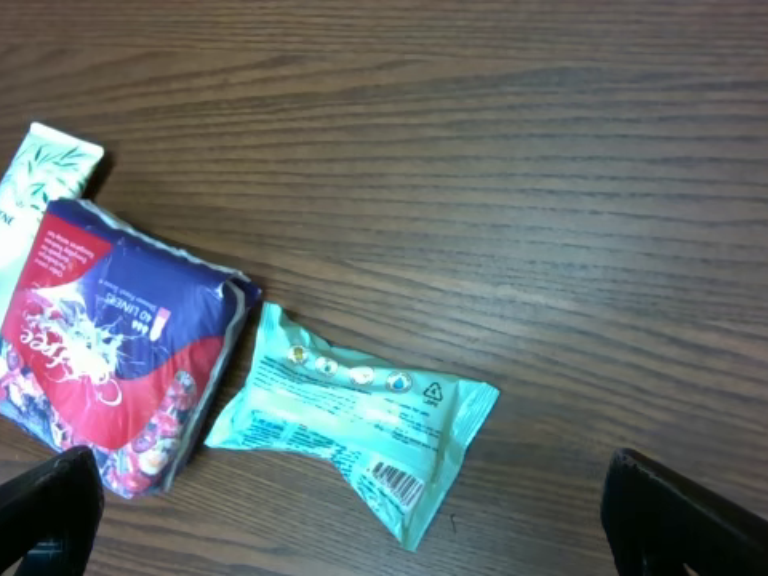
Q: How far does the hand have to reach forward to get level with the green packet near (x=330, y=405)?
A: about 13.6cm
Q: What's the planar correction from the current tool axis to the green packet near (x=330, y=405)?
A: left 1.0cm, then down 8.8cm
